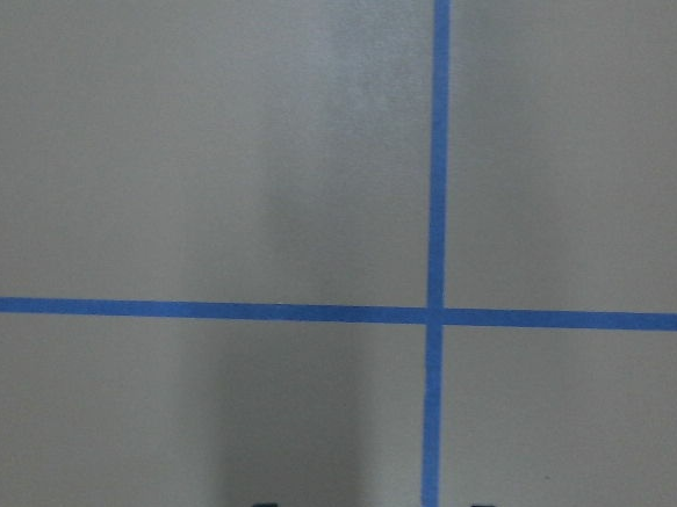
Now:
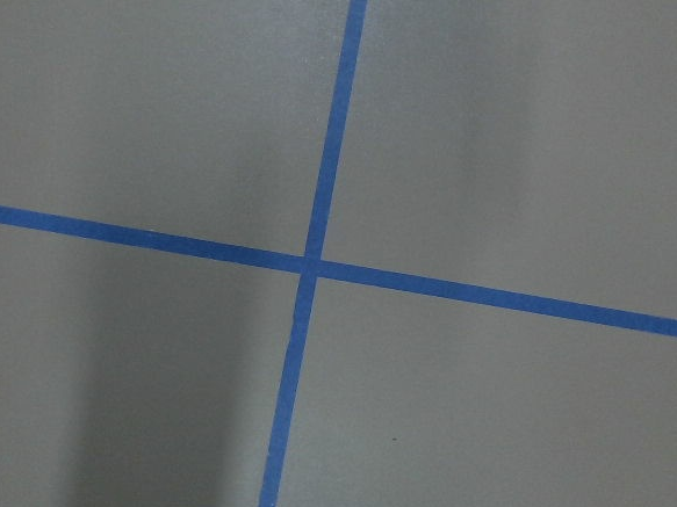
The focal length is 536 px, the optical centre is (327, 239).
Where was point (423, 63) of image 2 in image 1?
[511, 108]
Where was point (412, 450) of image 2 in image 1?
[567, 488]
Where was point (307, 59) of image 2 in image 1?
[400, 123]
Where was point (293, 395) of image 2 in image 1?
[437, 444]
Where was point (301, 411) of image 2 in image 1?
[447, 459]
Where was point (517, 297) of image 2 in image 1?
[647, 319]
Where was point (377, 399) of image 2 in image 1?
[522, 439]
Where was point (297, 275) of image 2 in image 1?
[423, 326]
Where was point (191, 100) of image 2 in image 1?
[300, 178]
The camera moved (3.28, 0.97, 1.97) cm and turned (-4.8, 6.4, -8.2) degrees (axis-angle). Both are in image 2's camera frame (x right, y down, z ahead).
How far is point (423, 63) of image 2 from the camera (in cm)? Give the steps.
In image 1: (511, 108)
Lens distortion: small
Corrected for the turn = (511, 108) rotated by (4.8, -6.4, 8.2) degrees = (469, 88)
Parallax in x = 469 - 423 = 46 px
Pixels from centre = 469 - 327 = 142 px
Depth = (focal length * move right - pixels from centre * move ahead) / parallax = (536 * 3.28 - 142 * 1.97) / 46 = (1758.08 - 279.74) / 46 = 1478.34 / 46 = 32.1 cm
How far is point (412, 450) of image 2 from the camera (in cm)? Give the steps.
In image 1: (567, 488)
Lens distortion: small
Corrected for the turn = (567, 488) rotated by (4.8, -6.4, 8.2) degrees = (460, 452)
Parallax in x = 460 - 412 = 48 px
Pixels from centre = 460 - 327 = 133 px
Depth = (focal length * move right - pixels from centre * move ahead) / parallax = (536 * 3.28 - 133 * 1.97) / 48 = (1758.08 - 262.01) / 48 = 1496.07 / 48 = 31.2 cm
